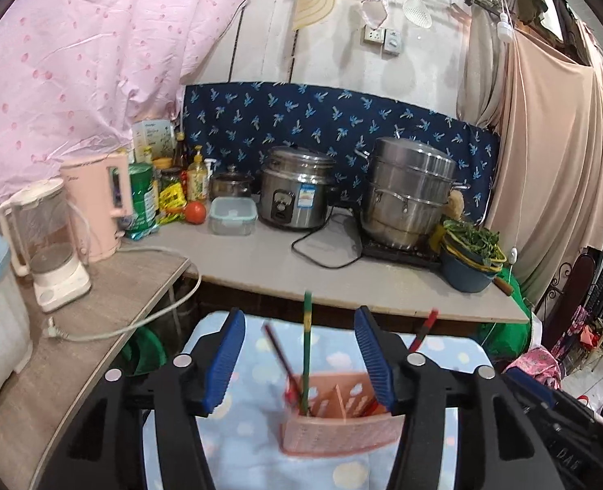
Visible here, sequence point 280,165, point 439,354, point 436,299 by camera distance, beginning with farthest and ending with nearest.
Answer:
point 280,165
point 436,299
point 439,354

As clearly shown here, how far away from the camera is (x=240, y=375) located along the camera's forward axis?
384mm

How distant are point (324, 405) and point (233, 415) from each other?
14.9cm

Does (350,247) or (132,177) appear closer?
(132,177)

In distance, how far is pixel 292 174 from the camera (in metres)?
0.758

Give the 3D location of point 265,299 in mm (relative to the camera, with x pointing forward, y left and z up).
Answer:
(613, 89, -138)

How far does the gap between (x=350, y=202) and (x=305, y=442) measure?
1.001m

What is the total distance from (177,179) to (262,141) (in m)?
0.396

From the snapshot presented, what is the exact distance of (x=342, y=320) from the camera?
0.603m

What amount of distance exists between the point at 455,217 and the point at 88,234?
3.658ft

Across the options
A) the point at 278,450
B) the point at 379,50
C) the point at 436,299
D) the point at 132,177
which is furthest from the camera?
the point at 379,50

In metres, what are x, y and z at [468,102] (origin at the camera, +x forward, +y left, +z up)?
(0.843, -0.794, 0.676)

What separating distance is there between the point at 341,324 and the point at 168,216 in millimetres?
643

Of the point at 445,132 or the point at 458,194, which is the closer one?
the point at 458,194

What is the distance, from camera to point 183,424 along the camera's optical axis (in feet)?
0.156

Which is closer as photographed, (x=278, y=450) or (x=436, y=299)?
(x=278, y=450)

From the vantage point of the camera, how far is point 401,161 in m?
0.639

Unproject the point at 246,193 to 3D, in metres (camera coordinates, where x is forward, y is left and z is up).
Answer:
(0.975, 0.219, 0.206)

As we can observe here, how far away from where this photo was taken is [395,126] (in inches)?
35.22

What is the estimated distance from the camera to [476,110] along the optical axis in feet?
2.706

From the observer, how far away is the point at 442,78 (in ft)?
2.830

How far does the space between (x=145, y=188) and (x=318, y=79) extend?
2.782ft

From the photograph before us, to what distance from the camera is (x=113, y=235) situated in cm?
49.7
